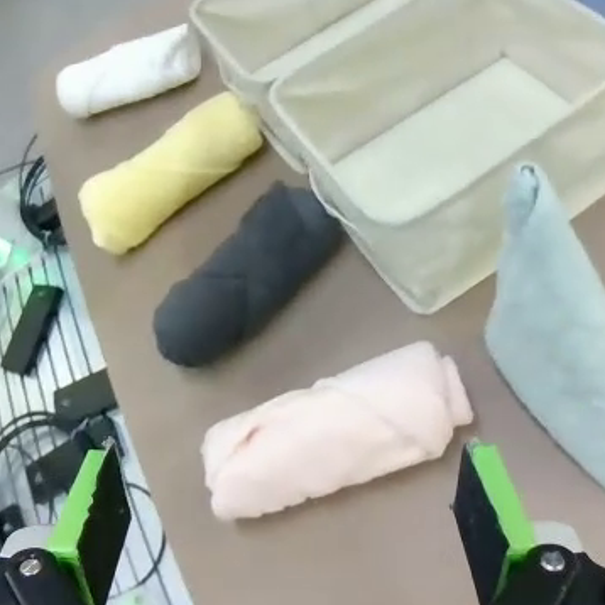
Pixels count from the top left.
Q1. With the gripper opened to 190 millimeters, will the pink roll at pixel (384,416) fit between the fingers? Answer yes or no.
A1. Yes.

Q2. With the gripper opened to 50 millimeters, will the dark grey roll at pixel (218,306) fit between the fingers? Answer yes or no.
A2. No.

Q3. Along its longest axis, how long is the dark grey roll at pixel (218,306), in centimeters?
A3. I'd say 19.8 centimeters.

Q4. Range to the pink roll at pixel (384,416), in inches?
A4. Estimated at 17.2 inches.

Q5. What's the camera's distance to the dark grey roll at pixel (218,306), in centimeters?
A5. Looks like 55.0 centimeters.

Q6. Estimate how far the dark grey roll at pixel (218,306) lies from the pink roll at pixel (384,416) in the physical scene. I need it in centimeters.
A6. Around 18.9 centimeters.

